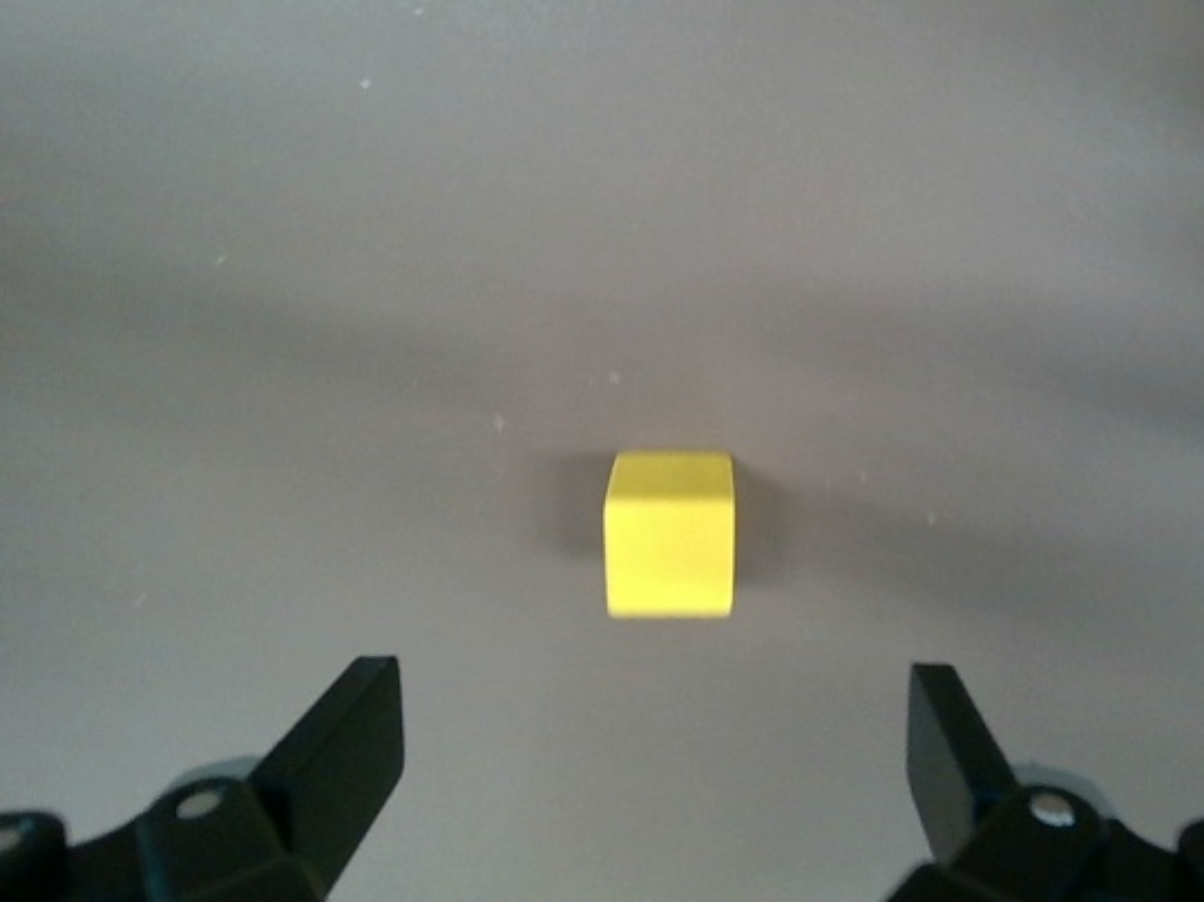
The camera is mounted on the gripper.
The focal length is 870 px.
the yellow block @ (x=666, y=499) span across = 1.9 inches
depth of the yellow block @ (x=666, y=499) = 13.0 inches
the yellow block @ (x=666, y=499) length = 2.7 inches
